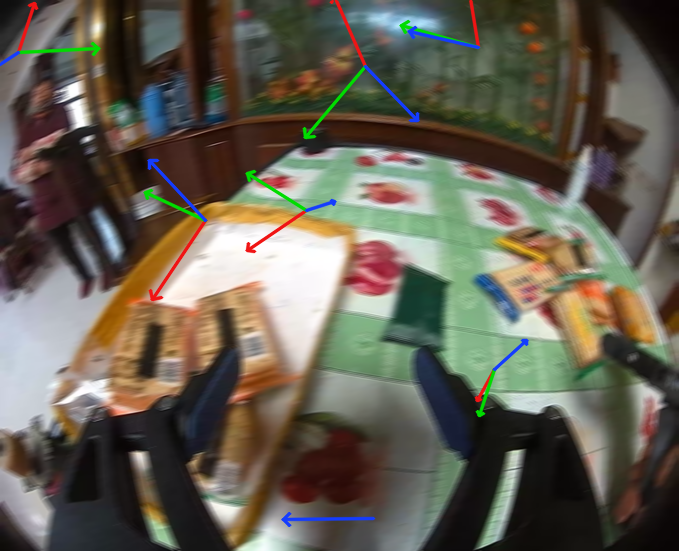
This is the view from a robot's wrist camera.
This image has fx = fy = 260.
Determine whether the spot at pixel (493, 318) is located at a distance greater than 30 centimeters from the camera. No
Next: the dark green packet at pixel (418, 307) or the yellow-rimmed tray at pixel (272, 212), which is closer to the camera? The dark green packet
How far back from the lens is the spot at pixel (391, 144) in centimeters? 111.7 centimeters
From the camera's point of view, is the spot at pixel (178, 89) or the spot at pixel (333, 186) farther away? The spot at pixel (178, 89)
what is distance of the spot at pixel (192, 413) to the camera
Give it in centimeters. 6.5 centimeters
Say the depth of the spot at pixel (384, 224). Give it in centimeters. 33.1 centimeters
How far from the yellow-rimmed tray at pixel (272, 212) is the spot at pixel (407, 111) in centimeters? 113.7 centimeters
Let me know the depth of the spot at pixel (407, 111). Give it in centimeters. 103.1 centimeters
